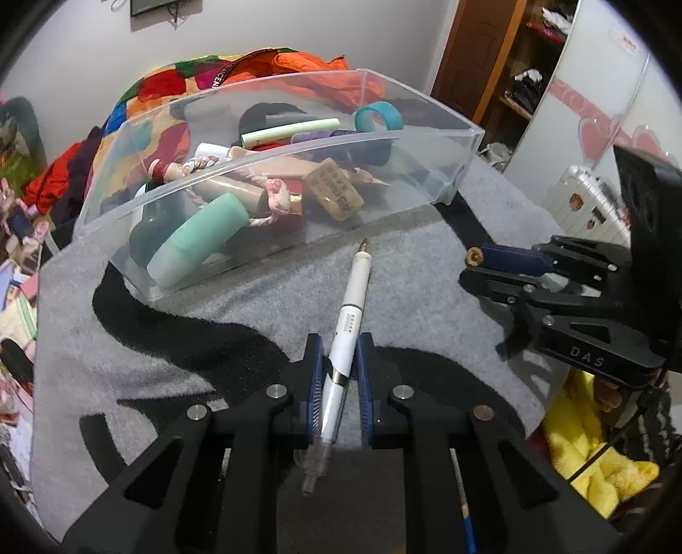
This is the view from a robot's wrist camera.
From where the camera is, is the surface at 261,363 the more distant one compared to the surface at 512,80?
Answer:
no
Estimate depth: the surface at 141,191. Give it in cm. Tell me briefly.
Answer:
It's roughly 13.0 cm from the lens.
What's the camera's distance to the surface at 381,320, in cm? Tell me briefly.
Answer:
Roughly 14.2 cm from the viewpoint.
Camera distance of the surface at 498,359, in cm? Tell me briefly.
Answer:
About 13.2 cm from the camera.
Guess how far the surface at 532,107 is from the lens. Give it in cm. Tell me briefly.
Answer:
About 89.3 cm.
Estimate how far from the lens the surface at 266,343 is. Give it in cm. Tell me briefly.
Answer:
It's 12.7 cm away.
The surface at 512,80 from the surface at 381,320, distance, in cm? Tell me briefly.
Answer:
Straight line: 159.0 cm.
